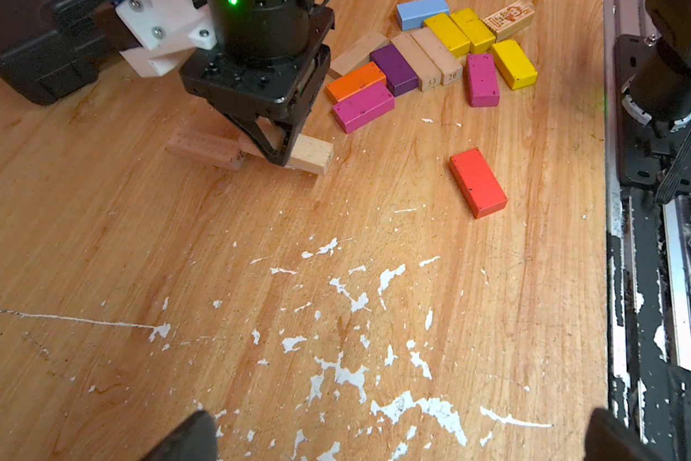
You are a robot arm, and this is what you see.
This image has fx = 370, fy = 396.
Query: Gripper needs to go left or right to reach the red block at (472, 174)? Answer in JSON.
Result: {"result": "right"}
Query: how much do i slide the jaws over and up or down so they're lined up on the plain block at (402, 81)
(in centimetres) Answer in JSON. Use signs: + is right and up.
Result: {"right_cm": 0.3, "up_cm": 2.8}
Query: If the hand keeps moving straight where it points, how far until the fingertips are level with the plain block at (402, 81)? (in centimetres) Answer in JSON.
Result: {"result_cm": 35.7}
